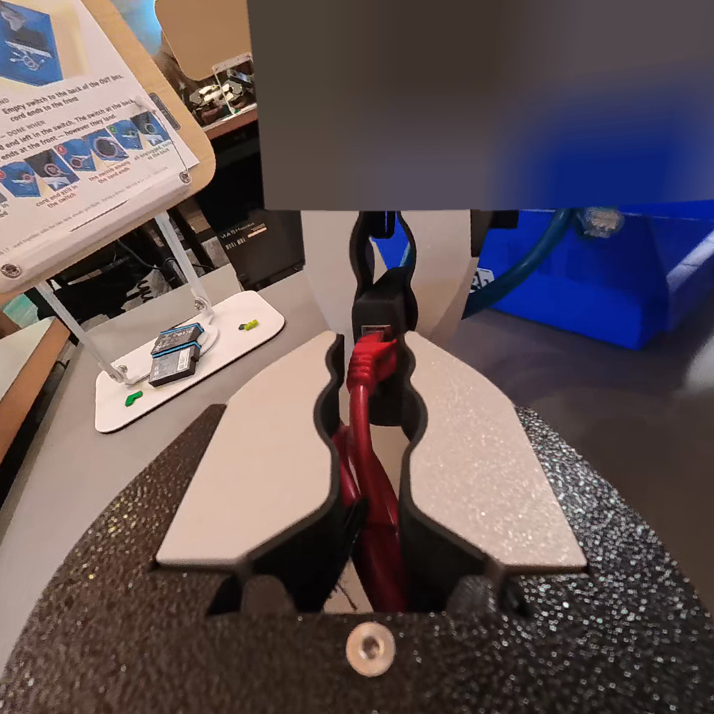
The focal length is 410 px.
(1) closer to camera: point (111, 410) or point (530, 550)?
Solution: point (530, 550)
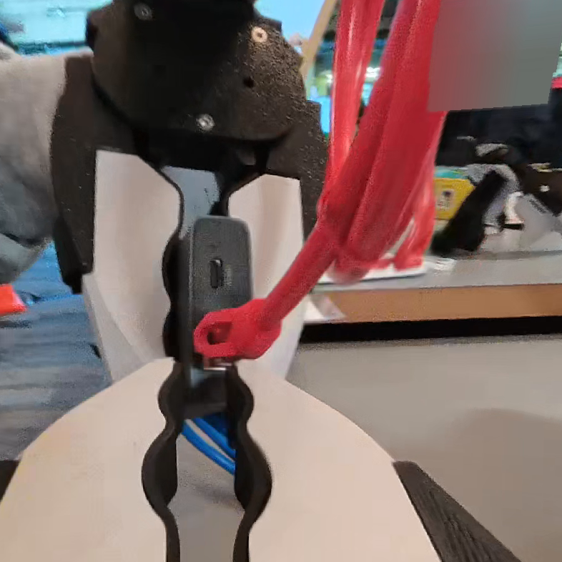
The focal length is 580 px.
(2) closer to camera: point (149, 68) or point (421, 330)?
Solution: point (149, 68)
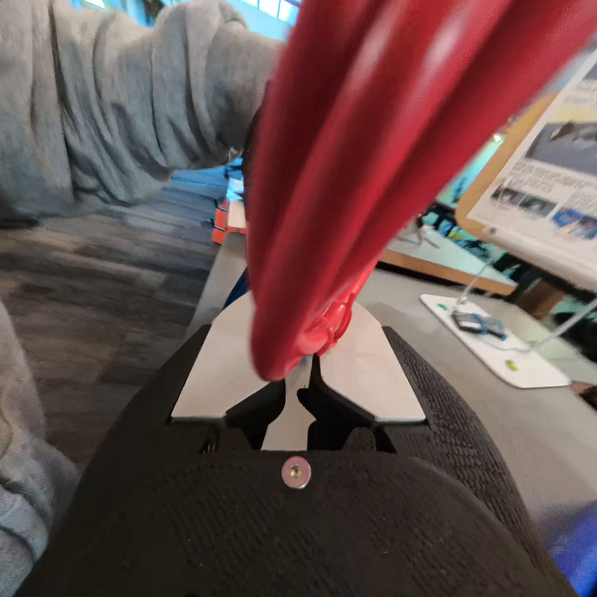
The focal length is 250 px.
(3) closer to camera: point (76, 282) or point (47, 22)?
Solution: point (47, 22)
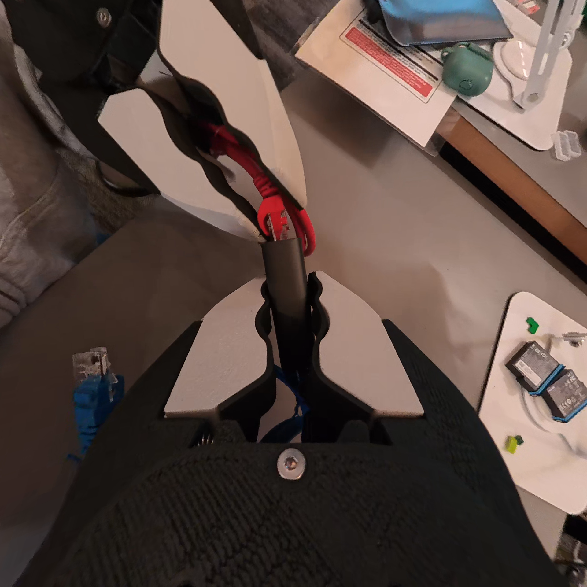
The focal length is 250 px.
(4) closer to camera: point (275, 65) or point (309, 86)?
Solution: point (309, 86)
